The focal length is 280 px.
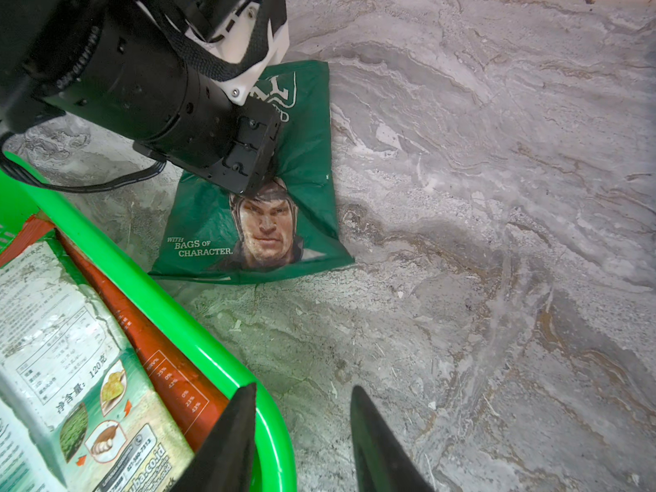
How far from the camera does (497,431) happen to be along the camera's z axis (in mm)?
233

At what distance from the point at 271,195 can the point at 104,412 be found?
0.212 meters

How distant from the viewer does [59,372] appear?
0.662 ft

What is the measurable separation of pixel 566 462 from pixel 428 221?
19.9 cm

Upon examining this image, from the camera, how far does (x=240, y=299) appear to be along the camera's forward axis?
0.861ft

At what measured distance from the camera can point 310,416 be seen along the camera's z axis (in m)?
0.234

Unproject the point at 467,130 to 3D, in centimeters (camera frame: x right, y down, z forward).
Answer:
(14.7, -11.5, 31.0)

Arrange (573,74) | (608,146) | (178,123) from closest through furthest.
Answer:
(178,123) < (608,146) < (573,74)

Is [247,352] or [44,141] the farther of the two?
[44,141]

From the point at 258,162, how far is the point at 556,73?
1.134 ft

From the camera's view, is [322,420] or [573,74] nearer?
[322,420]

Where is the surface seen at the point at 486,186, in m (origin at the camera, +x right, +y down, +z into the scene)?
(0.157, -0.056, 0.292)

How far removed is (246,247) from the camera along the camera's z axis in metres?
0.259

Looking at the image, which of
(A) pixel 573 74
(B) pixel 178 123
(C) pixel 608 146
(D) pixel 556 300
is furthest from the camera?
(A) pixel 573 74

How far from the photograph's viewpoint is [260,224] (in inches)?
10.50

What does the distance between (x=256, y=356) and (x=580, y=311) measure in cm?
28.4

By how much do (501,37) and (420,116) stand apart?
0.144 m

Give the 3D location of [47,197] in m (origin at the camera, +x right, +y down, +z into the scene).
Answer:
(-0.215, -0.035, 0.191)

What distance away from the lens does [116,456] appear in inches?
7.18

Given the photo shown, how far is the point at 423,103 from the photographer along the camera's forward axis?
1.052 ft

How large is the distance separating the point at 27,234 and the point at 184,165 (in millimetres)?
188

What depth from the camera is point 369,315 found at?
0.258 meters

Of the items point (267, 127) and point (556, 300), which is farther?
point (556, 300)
